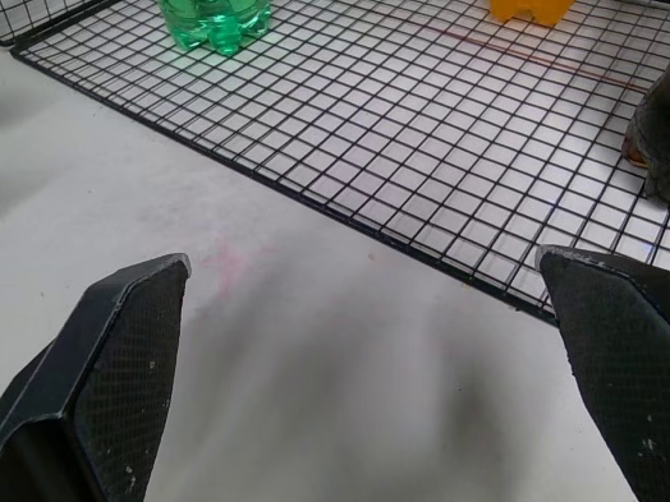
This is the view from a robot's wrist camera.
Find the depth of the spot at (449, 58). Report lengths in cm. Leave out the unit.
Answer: 28.2
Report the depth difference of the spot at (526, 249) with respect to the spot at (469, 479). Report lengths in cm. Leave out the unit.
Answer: 5.4
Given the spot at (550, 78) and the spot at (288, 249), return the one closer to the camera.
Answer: spot at (288, 249)
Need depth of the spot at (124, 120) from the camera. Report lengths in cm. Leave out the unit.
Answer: 24.2
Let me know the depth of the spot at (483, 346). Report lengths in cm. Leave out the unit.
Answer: 16.3
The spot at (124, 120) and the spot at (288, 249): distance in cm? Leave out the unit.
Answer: 12.0
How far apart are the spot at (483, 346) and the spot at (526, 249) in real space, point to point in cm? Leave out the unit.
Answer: 4.7
